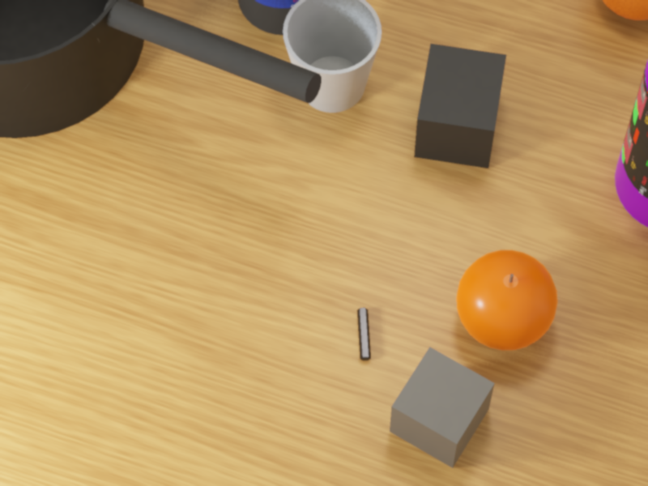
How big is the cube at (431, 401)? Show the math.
True span ≈ 6.1 cm
Edges: (404, 385), (476, 427)
Apparent span = √((476 − 404)² + (427 − 385)²) = 83 px
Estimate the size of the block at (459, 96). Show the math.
True span ≈ 8.7 cm
Edges: (450, 162), (467, 49)
Apparent span = √((467 − 450)² + (162 − 49)²) = 114 px
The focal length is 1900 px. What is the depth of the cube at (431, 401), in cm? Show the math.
Depth = focal length × true span / apparent span = 1900 × 6.1 / 83 = 139.6 cm
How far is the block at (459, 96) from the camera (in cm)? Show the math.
Depth = focal length × true span / apparent span = 1900 × 8.7 / 114 = 145.0 cm
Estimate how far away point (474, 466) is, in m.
1.339
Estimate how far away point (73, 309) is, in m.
1.391
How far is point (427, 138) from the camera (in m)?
1.412
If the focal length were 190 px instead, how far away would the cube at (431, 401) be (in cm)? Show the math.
Depth = focal length × true span / apparent span = 190 × 6.1 / 83 = 14.0 cm
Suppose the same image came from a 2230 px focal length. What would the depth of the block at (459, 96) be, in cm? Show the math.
Depth = focal length × true span / apparent span = 2230 × 8.7 / 114 = 170.2 cm
